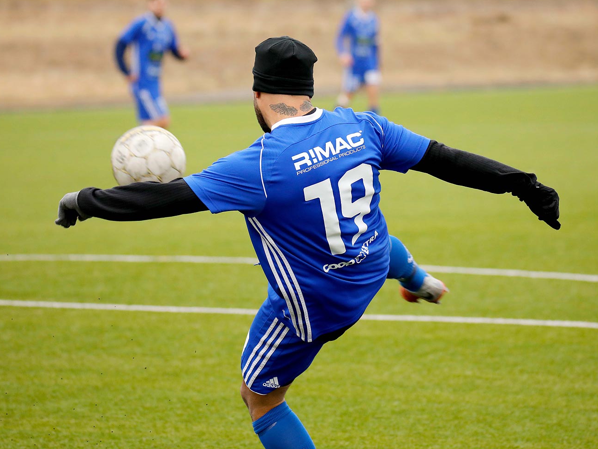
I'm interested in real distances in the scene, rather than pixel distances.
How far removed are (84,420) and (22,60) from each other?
60.3m

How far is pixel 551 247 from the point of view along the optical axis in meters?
16.3

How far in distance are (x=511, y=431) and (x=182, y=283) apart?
6.19 m

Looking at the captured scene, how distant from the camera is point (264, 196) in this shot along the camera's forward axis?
5792 mm

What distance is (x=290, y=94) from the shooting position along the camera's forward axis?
6.06m

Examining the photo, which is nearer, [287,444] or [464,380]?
[287,444]

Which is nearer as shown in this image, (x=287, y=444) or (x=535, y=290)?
(x=287, y=444)

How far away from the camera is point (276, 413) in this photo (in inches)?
258

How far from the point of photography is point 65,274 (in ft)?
49.0

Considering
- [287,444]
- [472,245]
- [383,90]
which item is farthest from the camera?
[383,90]

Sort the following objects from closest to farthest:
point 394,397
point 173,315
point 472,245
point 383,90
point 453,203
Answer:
point 394,397 → point 173,315 → point 472,245 → point 453,203 → point 383,90

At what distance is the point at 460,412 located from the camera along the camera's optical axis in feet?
29.5

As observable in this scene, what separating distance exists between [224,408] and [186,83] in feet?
201

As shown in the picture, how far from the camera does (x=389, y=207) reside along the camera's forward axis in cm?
2095

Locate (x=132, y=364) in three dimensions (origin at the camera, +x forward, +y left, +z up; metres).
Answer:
(10.54, 1.09, -0.91)

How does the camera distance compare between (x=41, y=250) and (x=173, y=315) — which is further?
(x=41, y=250)

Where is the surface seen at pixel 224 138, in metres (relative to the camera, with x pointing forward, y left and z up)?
(34.09, 1.59, 1.81)

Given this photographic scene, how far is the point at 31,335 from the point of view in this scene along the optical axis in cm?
1163

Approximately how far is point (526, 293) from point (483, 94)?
44765 millimetres

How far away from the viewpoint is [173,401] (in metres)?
9.43

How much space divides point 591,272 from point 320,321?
27.7 feet

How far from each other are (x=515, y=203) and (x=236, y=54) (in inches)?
2155

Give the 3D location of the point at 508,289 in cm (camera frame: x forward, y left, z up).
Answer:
(1357, -177, -55)
